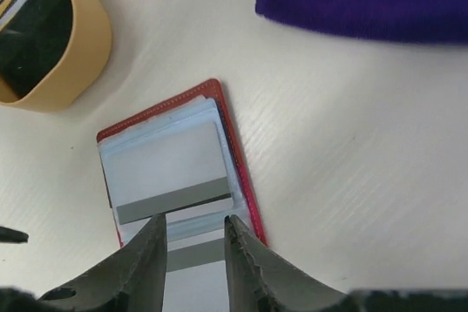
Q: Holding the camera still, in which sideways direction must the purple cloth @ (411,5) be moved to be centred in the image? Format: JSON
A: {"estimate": "left"}
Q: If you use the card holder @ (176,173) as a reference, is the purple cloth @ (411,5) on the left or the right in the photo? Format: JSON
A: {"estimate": "right"}
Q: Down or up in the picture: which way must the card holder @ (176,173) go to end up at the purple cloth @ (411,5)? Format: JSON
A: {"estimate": "up"}
